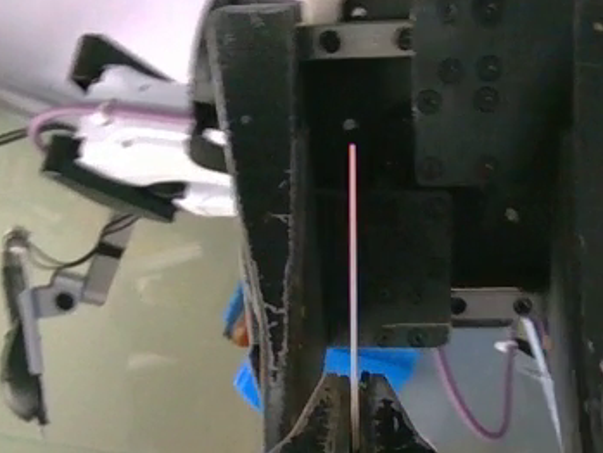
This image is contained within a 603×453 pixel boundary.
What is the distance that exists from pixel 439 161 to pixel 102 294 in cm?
79.7

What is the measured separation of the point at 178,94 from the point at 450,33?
281 mm

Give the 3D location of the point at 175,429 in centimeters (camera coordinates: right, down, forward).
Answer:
(-29.9, 48.4, 176.0)

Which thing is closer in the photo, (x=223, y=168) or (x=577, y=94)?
(x=577, y=94)

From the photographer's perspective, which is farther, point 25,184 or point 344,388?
point 25,184

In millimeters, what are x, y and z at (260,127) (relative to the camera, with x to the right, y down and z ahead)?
(-10, -24, 185)

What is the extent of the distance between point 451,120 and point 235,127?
0.056 metres

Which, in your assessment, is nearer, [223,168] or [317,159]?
[317,159]

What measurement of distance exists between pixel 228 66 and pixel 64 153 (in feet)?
1.009

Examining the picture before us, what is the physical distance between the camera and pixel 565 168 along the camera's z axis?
0.175 metres

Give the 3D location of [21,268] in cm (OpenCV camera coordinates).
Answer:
(-28.8, 4.5, 79.1)

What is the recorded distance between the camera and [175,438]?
177.0 centimetres

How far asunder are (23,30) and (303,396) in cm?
67.4

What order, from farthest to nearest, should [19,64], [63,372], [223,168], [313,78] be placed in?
[63,372] → [19,64] → [223,168] → [313,78]

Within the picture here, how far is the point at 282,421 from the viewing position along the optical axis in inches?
6.14

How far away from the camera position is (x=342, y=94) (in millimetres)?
210

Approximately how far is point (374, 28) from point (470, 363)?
1.791 ft

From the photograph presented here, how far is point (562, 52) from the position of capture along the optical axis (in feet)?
0.609

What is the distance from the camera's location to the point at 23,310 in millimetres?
718

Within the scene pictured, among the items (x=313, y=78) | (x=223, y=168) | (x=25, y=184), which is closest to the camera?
(x=313, y=78)

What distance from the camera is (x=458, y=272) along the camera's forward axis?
0.217 metres

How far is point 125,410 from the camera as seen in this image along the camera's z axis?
169.4cm

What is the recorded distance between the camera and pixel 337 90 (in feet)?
0.689
